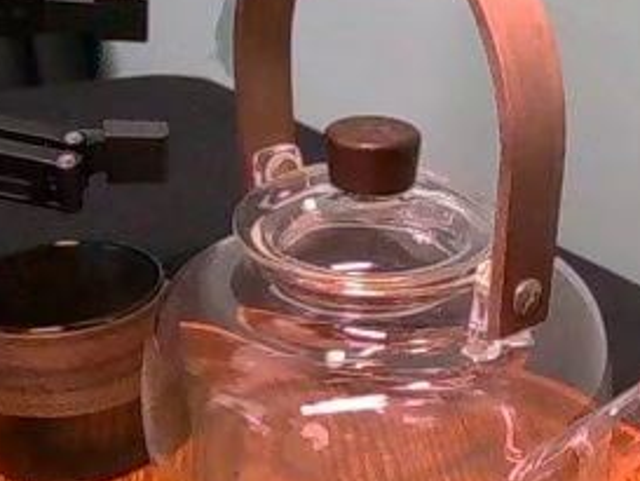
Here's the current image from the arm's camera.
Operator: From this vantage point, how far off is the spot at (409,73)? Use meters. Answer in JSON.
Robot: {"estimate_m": 0.594}
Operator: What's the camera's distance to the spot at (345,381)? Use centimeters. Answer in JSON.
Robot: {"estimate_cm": 23.4}
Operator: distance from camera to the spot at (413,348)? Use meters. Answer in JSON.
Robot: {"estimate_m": 0.234}
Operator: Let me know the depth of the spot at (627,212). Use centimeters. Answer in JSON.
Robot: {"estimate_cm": 45.8}
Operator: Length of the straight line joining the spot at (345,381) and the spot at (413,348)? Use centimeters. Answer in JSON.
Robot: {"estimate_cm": 1.9}
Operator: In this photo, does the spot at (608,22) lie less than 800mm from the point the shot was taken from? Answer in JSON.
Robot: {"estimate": true}
